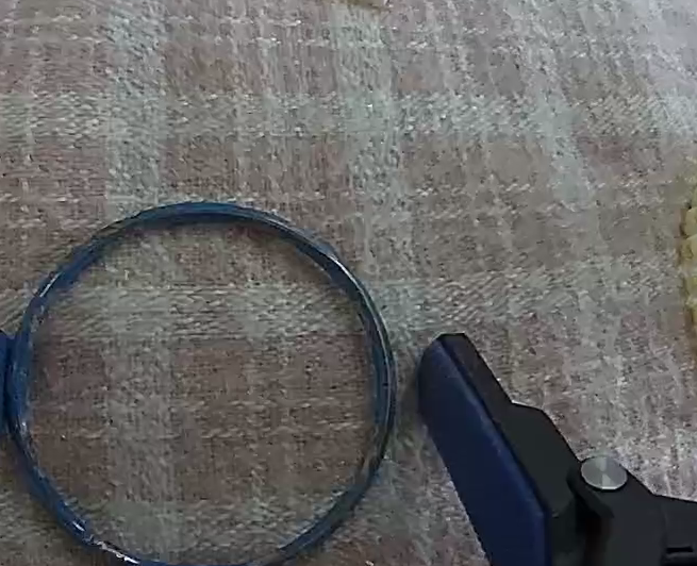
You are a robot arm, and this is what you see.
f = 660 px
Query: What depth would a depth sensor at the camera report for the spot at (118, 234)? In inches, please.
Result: 4.5
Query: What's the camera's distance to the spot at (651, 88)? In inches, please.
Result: 6.1
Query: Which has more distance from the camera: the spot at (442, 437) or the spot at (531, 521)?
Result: spot at (442, 437)
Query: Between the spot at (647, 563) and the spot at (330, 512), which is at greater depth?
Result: spot at (330, 512)
